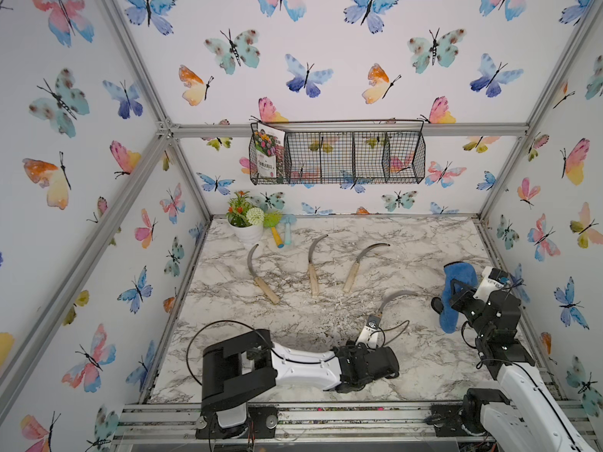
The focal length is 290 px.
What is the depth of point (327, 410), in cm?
77.8
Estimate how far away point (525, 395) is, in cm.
51.3
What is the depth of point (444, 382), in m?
0.820
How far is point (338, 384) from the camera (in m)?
0.574
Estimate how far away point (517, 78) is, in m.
0.852
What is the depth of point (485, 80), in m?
0.861
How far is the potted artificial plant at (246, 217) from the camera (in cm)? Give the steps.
Edge pixels: (234, 194), (257, 240)
Actual size: about 19.2 cm
Size in pixels = sqrt((257 - 234)^2 + (240 - 194)^2) = 51 px
Distance = focal length * actual size / size in pixels = 290 * 19.2 / 51 = 109.2 cm
